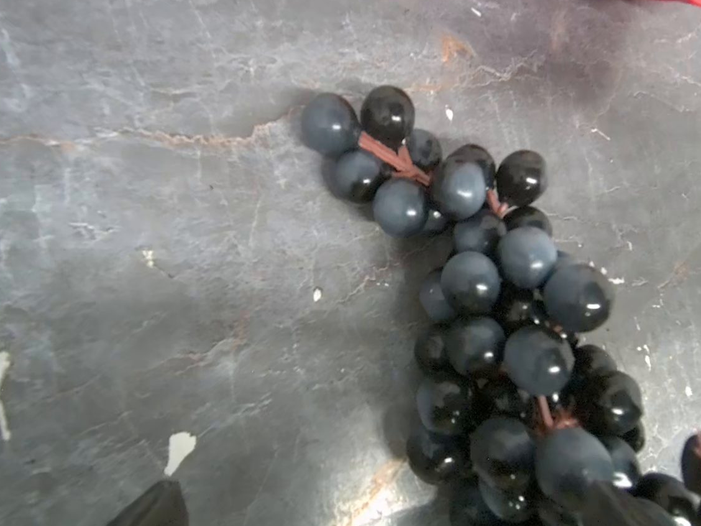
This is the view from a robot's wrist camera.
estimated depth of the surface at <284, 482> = 0.128 m
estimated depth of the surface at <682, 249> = 0.231 m
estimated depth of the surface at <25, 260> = 0.112 m
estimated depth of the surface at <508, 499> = 0.116 m
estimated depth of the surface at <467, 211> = 0.125 m
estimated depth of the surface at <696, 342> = 0.225 m
